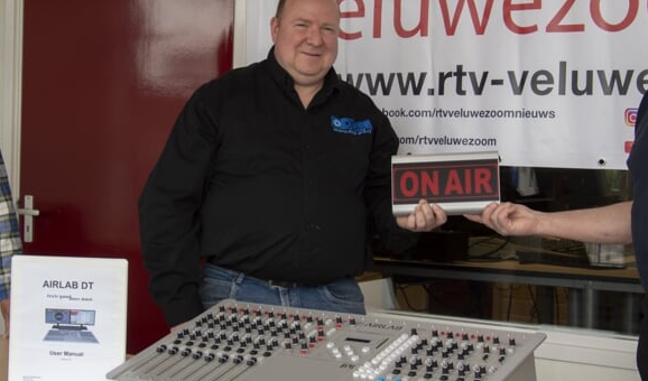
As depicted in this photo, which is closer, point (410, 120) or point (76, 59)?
point (410, 120)

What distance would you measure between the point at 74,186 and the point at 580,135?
1.99 meters

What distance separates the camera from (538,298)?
3.36 meters

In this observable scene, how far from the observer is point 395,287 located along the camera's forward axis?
3.59 metres

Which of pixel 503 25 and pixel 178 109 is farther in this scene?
pixel 178 109

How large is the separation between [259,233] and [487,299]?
1013mm

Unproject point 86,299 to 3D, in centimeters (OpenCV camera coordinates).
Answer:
(-49, 22, 217)

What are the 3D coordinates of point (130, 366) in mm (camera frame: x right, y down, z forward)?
(-380, 346, 2077)

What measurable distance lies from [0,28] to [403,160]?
237 cm

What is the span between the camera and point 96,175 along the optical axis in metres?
4.07

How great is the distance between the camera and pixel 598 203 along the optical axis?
3.19 m

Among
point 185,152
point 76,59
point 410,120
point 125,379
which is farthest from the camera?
point 76,59

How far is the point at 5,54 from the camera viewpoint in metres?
4.21

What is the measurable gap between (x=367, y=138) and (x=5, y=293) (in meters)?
1.10

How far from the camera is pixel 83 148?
4.09 meters

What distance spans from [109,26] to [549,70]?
1.73 meters

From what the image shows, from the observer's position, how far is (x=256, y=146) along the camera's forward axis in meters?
2.79

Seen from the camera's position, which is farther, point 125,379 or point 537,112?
point 537,112

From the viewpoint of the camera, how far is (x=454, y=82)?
3334 millimetres

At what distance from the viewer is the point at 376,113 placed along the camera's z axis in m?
2.98

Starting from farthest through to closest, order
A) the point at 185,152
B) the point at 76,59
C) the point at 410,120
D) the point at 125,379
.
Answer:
the point at 76,59, the point at 410,120, the point at 185,152, the point at 125,379

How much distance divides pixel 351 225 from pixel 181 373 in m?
0.90

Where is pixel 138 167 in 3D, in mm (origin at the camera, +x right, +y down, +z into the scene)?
(-699, -87, 3978)
